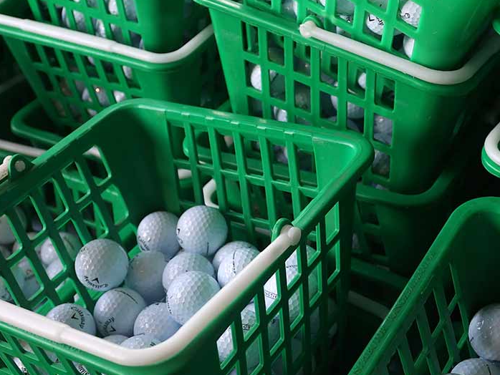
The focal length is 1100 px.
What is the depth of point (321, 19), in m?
0.765
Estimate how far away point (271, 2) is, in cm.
78.6
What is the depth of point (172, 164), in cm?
84.7
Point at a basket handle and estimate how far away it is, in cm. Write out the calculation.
Position in the image: (404, 63)
Endpoints: (297, 31), (481, 68)
Apparent span = √((481 − 297)² + (68 − 31)²) = 188 px
Real span ≈ 12.6 cm
Distance from the camera = focal length × real span / apparent span = 1100 × 12.6 / 188 = 73.7 cm
